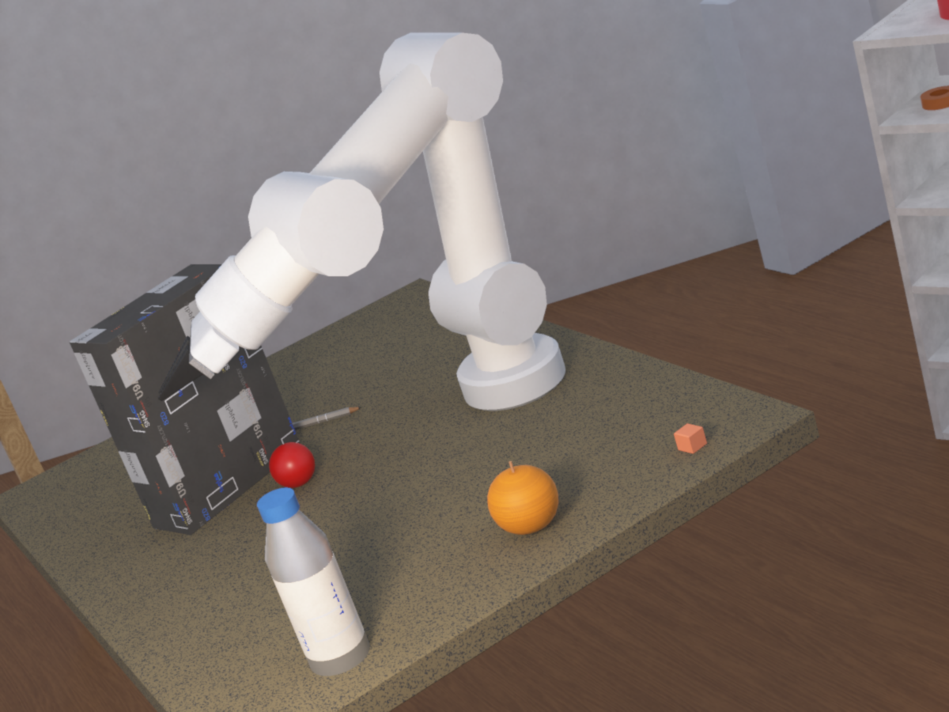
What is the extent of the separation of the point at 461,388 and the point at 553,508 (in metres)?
0.304

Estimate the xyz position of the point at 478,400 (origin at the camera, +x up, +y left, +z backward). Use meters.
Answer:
(-0.045, -0.004, -1.575)

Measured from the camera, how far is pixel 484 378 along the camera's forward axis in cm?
156.7

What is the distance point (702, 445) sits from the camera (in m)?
1.380

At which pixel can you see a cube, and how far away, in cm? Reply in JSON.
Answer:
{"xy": [690, 438], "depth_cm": 136.9}

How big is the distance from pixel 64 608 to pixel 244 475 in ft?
6.258

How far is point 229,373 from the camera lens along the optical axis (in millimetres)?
1559

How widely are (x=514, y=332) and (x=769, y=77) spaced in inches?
86.78

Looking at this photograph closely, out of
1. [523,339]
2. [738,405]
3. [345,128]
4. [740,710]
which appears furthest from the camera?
[345,128]

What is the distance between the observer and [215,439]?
1.548 meters

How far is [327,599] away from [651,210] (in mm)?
2854

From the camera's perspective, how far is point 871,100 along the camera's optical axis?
2.615 m

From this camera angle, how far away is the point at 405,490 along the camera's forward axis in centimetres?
147.9

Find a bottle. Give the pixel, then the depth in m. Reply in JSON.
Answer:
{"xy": [311, 586], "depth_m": 1.200}

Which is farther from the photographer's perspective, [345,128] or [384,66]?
[345,128]

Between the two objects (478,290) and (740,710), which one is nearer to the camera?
(478,290)

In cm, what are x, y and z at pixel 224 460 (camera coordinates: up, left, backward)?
(-10.5, 25.0, -155.8)

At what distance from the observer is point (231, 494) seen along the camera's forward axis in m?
1.566

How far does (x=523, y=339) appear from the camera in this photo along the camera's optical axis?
1.552 m
